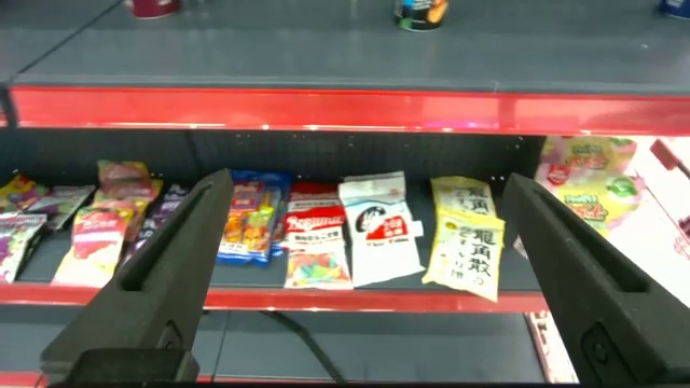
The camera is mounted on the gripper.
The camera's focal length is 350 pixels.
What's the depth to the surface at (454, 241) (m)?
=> Approx. 0.699 m
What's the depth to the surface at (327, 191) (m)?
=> Approx. 0.808 m
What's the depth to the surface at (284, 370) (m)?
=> Approx. 0.934 m
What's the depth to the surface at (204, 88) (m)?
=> Approx. 0.360 m
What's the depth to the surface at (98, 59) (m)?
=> Approx. 0.399 m
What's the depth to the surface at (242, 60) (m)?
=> Approx. 0.393 m
